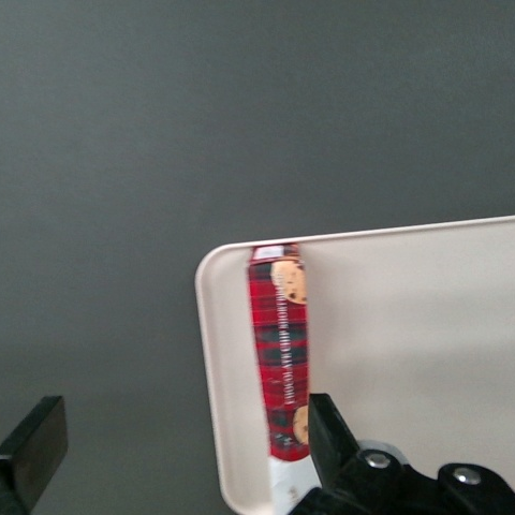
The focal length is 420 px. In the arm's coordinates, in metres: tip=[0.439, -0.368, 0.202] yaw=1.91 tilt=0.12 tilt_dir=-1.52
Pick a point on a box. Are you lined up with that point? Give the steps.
Box: pixel (281, 343)
Spot straight below the gripper: (225, 293)
Gap right in the image ≈ 0.043 m
Gap up in the image ≈ -0.011 m
Image right, in the arm's axes = (cos(yaw), sin(yaw)) = (cos(1.91), sin(1.91)) = (-0.333, 0.943)
Image up, in the arm's axes = (-sin(yaw), cos(yaw)) = (-0.943, -0.333)
Move = gap right × image right + gap up × image up = 0.043 × (-0.333, 0.943) + (-0.011) × (-0.943, -0.333) = (-0.004, 0.044) m
Target = tip + move = (0.439, -0.368) + (-0.004, 0.044) = (0.435, -0.324) m
Distance to move = √((-0.004)² + 0.044²) = 0.044 m
Lined up (within 0.02 m)? 0.044 ≥ 0.02, so no
